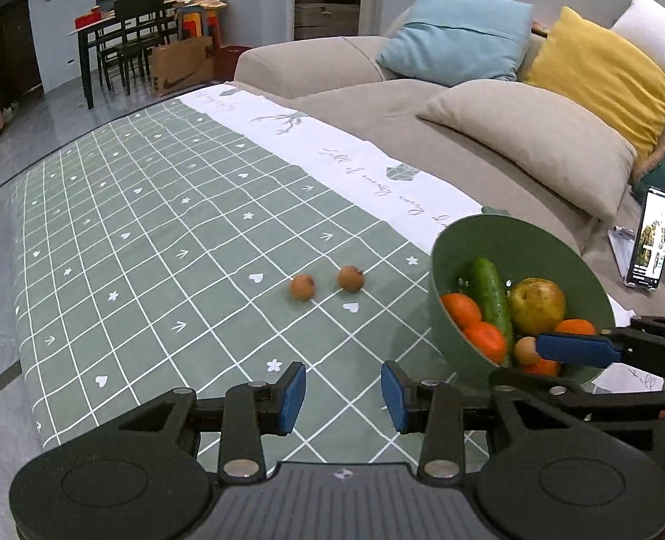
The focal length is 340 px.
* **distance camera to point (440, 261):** 30.0 centimetres
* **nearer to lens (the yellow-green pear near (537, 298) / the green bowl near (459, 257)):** the yellow-green pear
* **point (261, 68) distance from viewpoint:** 81.6 centimetres
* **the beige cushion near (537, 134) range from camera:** 49.5 centimetres
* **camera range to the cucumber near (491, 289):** 30.1 centimetres
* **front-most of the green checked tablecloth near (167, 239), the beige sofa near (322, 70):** the green checked tablecloth
